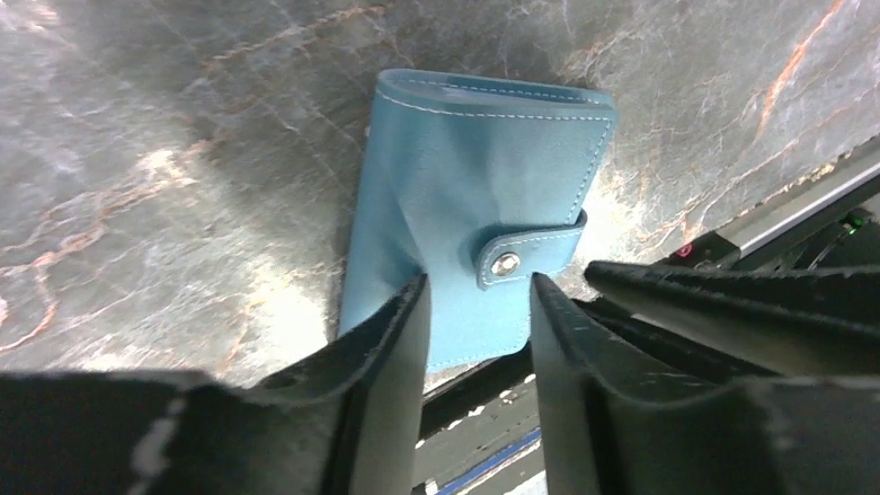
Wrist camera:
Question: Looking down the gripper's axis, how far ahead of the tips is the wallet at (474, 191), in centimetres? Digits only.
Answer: 1.2

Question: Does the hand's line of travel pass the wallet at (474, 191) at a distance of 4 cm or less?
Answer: Yes.

